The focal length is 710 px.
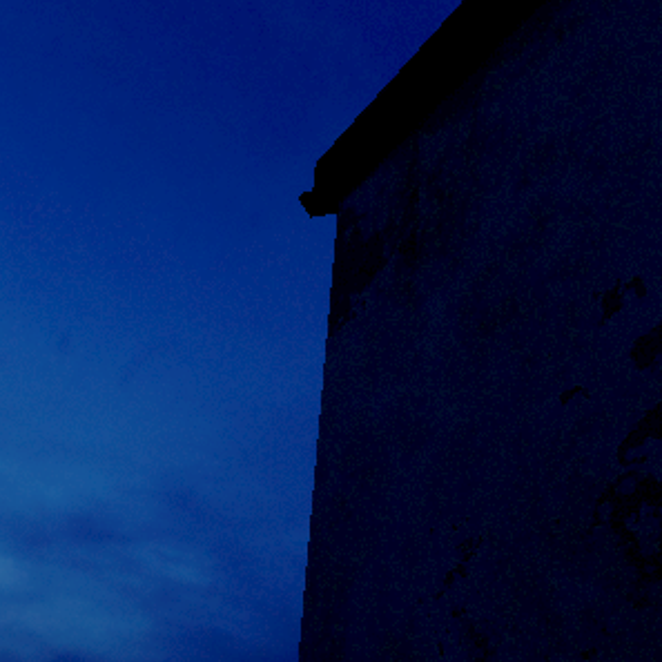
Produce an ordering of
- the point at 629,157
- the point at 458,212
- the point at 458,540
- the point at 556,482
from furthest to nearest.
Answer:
the point at 458,212
the point at 629,157
the point at 458,540
the point at 556,482

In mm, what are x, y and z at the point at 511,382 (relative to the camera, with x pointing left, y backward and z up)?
(-461, -1871, -146)

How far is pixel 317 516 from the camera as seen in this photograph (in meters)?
2.32

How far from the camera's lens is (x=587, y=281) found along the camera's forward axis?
182 cm

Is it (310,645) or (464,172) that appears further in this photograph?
(464,172)

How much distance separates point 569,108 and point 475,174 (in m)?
0.34

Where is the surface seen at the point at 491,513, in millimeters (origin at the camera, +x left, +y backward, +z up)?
(-392, -1710, -451)

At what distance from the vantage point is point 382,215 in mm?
2874

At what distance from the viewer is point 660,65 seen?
1975mm

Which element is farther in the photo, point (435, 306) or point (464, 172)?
point (464, 172)

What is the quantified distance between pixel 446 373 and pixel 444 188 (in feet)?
2.48

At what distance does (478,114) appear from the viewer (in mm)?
2606

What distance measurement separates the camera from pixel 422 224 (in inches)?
102

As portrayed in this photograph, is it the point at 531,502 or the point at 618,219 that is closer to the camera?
the point at 531,502

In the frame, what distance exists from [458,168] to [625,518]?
4.77 ft

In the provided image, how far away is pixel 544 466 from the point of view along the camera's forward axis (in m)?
1.65

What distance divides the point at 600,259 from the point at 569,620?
34.1 inches

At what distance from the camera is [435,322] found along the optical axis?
2.27 m

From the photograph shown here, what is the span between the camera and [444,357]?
2147mm

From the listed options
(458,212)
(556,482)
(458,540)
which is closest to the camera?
(556,482)

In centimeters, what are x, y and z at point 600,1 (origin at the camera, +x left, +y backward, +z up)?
(-76, -232, 90)

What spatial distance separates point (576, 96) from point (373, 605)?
1521 mm

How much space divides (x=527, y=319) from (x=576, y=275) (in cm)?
16
